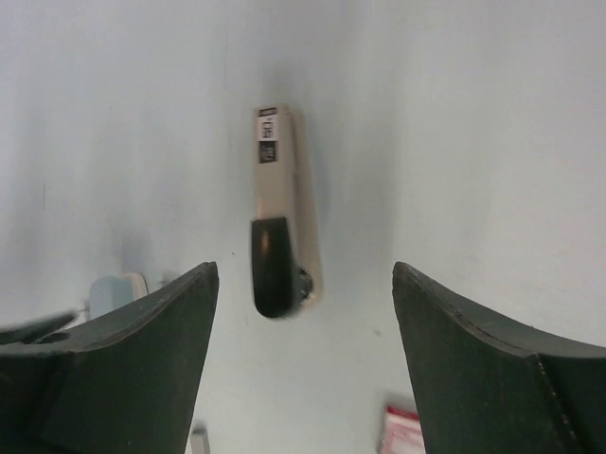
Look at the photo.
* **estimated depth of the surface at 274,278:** 233 millimeters
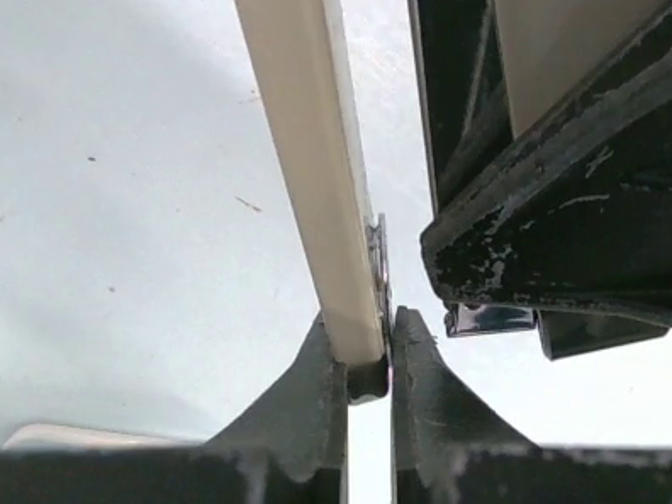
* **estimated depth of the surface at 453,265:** 96 millimeters
